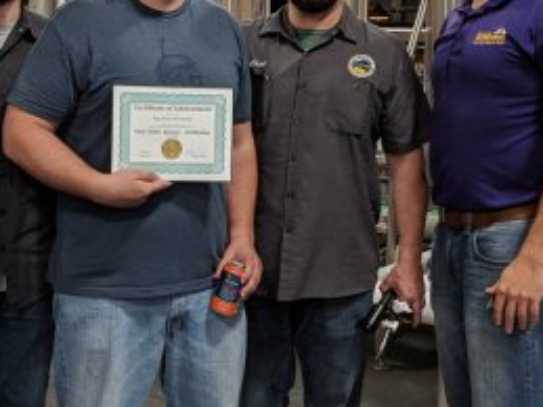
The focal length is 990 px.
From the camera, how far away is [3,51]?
1.96 m

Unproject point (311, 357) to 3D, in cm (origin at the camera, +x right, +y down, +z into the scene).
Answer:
(9, 35, 233)

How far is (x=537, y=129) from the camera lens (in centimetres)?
201

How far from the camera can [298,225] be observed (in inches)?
87.3

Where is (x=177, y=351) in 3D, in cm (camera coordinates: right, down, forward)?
(-20, 30, 205)

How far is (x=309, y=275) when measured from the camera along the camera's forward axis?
2.22 metres

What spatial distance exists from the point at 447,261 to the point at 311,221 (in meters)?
0.30

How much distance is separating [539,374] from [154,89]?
0.96 m

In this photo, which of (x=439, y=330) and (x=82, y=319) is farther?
(x=439, y=330)

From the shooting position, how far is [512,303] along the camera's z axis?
78.1 inches

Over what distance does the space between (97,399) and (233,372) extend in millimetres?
297

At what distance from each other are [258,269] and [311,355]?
316mm

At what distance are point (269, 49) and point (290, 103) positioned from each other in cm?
15

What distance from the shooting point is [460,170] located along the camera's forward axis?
2.08 meters

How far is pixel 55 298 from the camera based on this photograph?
1977 mm

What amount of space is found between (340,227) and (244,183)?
265 mm

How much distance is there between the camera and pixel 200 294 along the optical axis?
2.02 metres

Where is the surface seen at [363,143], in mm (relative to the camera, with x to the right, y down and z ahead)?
(205, -136, 2262)

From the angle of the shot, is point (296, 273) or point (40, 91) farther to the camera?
point (296, 273)

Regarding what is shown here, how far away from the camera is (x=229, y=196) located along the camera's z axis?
2.13 metres
